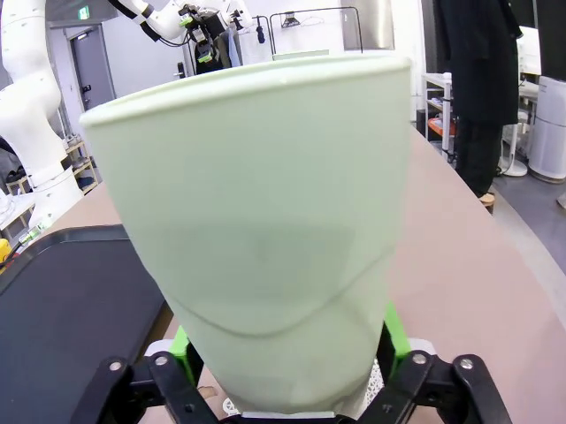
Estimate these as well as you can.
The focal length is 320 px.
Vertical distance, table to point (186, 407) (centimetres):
8
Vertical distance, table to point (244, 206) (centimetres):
13
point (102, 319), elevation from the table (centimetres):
0
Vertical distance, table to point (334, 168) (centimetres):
14
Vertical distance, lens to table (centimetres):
16
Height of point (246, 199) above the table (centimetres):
14
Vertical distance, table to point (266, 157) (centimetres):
14
